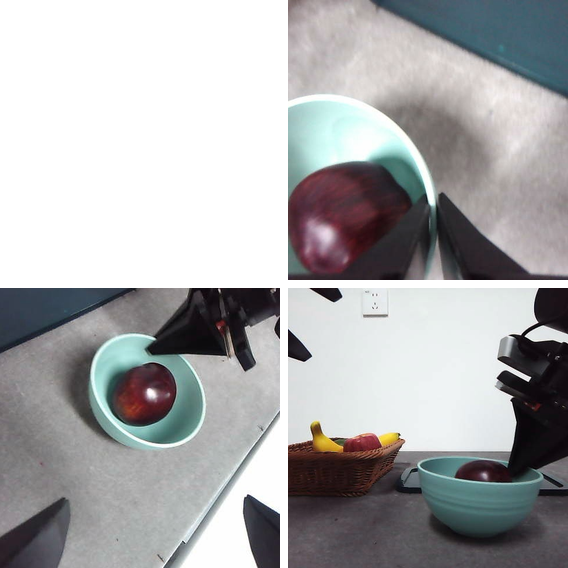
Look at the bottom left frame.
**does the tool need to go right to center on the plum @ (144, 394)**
no

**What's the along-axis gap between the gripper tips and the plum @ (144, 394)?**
roughly 0.184 meters

